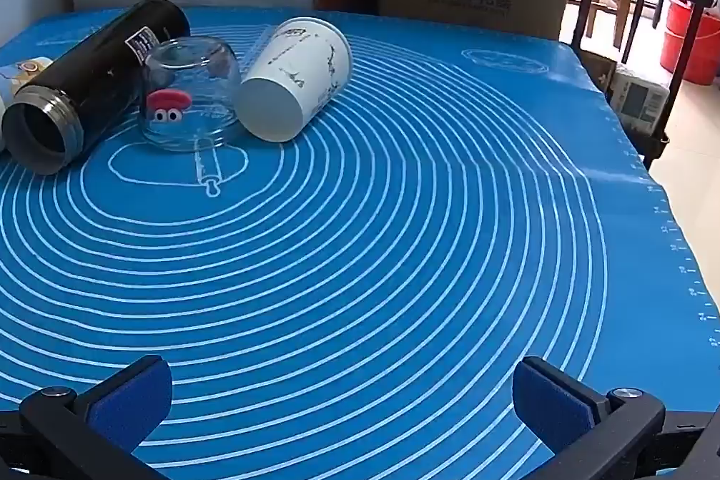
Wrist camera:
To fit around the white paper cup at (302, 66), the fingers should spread 5.7 centimetres.
